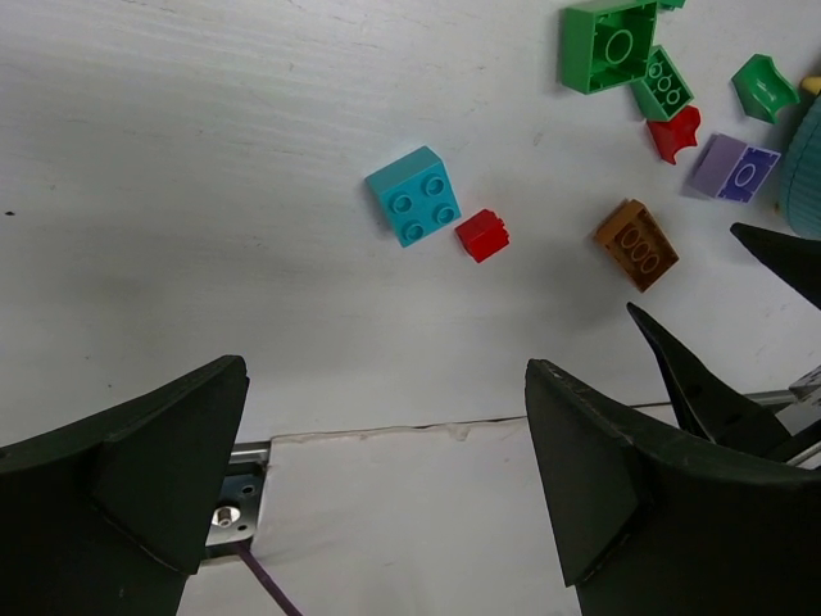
**Along the camera's left-right direction, which way would the turquoise brick near (412,189) have to move to get farther from the purple brick near (734,170): left or right?**
left

**Suppose a bug flipped the camera feed horizontally. Would the turquoise brick near (412,189) then show up to the right or left of the purple brick near (734,170)?**
right

